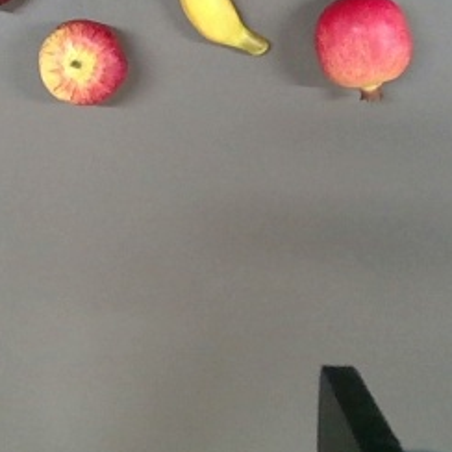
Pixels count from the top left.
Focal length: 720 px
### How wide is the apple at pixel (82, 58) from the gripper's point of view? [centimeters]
7.0 cm

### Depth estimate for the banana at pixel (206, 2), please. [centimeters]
58.7 cm

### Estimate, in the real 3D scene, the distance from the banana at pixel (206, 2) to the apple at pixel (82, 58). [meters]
0.111 m

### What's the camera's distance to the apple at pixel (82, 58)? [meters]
0.574 m

